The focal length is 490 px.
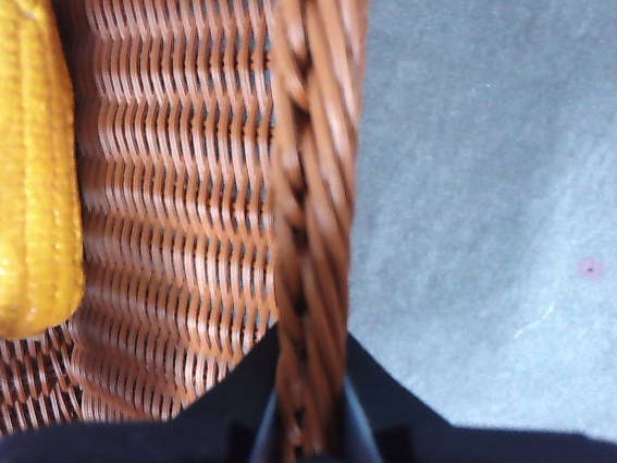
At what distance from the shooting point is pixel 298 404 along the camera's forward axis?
9.7cm

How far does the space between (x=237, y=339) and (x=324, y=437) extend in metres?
0.09

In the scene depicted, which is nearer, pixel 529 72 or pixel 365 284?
pixel 529 72

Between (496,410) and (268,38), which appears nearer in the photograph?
(268,38)

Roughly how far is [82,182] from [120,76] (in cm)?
5.0

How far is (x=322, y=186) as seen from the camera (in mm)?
88

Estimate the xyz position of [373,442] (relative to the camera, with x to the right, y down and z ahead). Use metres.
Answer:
(0.009, 0.029, 0.067)

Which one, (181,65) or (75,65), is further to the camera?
(75,65)

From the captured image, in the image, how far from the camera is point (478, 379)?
0.26 metres

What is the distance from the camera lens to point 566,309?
0.24 metres

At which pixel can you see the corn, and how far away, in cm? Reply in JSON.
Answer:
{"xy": [16, 160], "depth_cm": 19.1}

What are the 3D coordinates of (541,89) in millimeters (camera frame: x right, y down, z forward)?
(104, -63, 220)

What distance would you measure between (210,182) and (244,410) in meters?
0.11

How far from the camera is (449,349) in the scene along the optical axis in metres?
0.26

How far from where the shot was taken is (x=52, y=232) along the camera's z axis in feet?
0.66

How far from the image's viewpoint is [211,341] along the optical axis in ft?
0.62

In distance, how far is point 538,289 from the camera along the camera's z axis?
0.24 metres

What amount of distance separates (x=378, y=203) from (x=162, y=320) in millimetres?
117
